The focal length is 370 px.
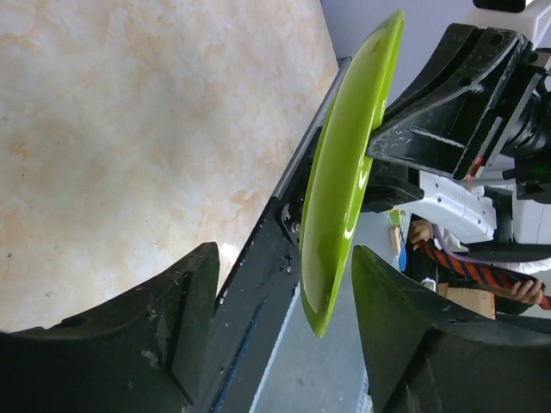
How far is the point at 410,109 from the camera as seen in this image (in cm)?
23.9

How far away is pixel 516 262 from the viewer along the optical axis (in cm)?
54.2

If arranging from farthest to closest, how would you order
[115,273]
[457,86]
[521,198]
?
[521,198] → [115,273] → [457,86]

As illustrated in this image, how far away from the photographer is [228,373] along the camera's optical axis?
0.370 metres

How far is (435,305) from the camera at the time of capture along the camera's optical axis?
8.5 centimetres

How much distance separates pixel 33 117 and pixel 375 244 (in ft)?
2.308

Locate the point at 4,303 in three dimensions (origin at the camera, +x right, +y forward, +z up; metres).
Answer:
(-0.150, 0.206, -0.054)

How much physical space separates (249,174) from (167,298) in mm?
330

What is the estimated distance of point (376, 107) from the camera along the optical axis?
0.113 metres

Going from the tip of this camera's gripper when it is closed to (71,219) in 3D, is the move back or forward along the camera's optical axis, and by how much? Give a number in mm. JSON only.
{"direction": "forward", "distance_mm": 90}

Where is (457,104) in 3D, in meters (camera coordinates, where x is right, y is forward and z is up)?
(0.125, 0.251, 0.070)

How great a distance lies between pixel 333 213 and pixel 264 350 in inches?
13.72

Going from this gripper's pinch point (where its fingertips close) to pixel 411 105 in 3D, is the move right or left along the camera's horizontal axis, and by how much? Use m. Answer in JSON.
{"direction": "right", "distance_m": 0.086}

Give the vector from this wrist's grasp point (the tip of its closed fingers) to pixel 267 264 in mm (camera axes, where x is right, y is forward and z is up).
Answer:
(-12, 286, -48)

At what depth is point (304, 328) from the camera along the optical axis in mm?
510

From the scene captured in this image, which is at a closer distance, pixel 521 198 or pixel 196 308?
pixel 196 308

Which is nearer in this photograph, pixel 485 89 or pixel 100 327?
pixel 100 327

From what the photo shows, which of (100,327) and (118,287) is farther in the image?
(118,287)

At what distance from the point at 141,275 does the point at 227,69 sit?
224mm

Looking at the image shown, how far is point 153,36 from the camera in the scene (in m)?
0.300

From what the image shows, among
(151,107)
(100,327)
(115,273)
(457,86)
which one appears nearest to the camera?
(100,327)

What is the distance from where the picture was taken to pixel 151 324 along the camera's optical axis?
76 millimetres

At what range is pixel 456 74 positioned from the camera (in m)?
0.243

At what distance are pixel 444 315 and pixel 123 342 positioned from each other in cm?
6.4

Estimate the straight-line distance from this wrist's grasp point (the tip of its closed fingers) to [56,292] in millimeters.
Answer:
163

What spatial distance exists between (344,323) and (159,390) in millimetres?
601

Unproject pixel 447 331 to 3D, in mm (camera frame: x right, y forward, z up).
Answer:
(30, 64, -22)
